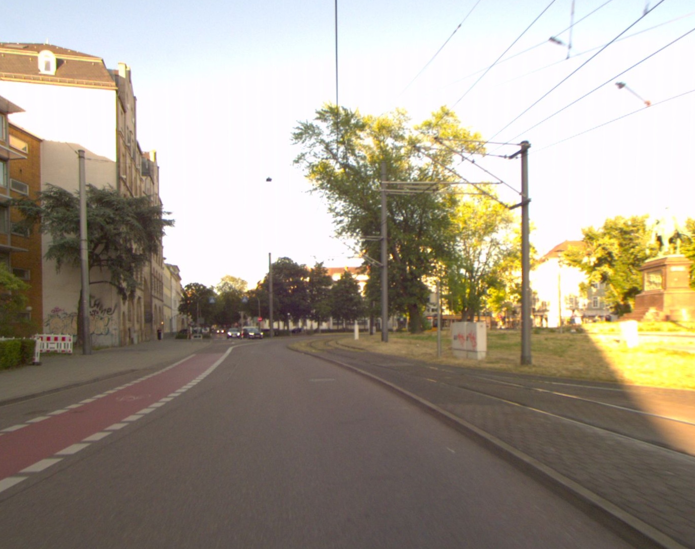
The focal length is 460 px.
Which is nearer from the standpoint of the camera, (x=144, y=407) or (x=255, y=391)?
(x=144, y=407)

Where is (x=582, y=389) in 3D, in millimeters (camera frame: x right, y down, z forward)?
(5496, 2776, 11140)

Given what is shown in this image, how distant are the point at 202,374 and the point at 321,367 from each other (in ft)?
14.3

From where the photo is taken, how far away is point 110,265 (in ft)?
99.2

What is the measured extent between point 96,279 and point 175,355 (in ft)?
44.5

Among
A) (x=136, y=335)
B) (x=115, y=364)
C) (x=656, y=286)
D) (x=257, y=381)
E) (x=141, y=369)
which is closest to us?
(x=257, y=381)

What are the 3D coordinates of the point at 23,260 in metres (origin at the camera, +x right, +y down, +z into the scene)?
(-23.29, -0.98, 31.27)

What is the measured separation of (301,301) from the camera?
245 ft

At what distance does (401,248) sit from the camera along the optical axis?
135 feet

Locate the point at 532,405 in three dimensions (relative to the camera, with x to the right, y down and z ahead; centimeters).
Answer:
(355, 258, 902)

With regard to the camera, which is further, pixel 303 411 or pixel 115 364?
pixel 115 364

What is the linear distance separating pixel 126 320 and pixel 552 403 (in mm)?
35702

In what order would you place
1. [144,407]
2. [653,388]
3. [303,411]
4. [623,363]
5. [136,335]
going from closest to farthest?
1. [303,411]
2. [144,407]
3. [653,388]
4. [623,363]
5. [136,335]

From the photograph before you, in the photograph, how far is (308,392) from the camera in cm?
1104

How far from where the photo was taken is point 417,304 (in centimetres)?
4469

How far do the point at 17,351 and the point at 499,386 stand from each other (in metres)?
16.3

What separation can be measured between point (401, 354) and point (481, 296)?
5102cm

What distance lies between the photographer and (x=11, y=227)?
1057 inches

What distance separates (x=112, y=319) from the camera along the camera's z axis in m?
34.0

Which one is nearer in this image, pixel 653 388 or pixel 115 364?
pixel 653 388

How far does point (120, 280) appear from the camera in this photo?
98.4 ft

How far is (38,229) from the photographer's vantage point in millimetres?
32940

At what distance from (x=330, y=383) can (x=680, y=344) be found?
56.5ft
